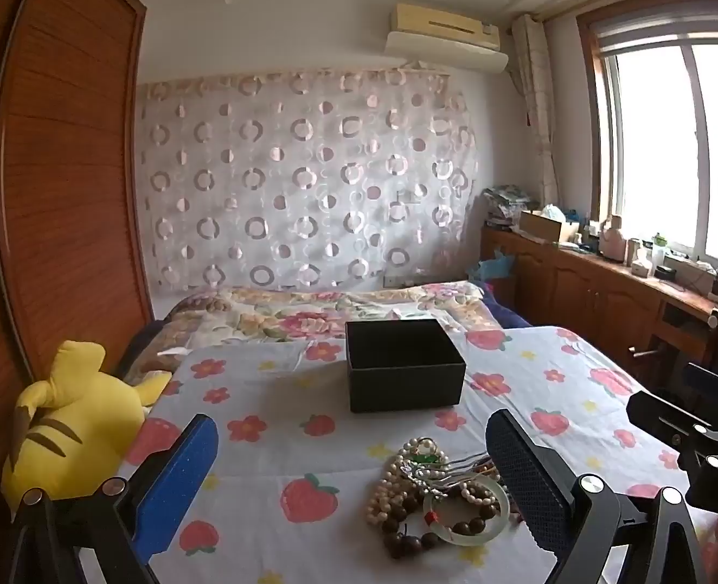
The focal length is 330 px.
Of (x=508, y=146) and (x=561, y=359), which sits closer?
(x=561, y=359)

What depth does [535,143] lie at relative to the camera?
1.942 meters

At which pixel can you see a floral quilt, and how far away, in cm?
(332,316), 130.0 cm

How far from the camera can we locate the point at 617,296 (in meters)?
1.179

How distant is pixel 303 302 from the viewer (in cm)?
144.2

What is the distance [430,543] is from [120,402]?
0.613m

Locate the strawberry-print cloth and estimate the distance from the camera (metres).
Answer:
[299, 576], 0.165 metres

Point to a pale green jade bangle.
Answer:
[467,533]

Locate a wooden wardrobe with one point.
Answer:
(55, 169)

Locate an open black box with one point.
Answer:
[403,365]

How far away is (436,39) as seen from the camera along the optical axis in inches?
64.45

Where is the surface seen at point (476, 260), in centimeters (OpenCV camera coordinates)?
(87.7, -24.2, 237.9)

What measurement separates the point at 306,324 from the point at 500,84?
227.2cm

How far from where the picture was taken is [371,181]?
209.1 cm

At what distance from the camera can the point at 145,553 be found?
4.6 centimetres

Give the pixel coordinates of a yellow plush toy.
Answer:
(77, 424)

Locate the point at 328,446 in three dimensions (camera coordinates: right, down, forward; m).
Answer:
(-0.030, 0.150, 0.299)

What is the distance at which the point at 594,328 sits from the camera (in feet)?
4.385

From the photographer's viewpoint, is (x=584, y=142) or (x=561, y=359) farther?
(x=584, y=142)

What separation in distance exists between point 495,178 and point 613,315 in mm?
1397

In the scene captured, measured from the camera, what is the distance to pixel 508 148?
218.0cm

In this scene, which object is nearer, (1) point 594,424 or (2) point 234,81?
(1) point 594,424

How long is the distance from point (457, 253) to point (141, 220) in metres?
2.209
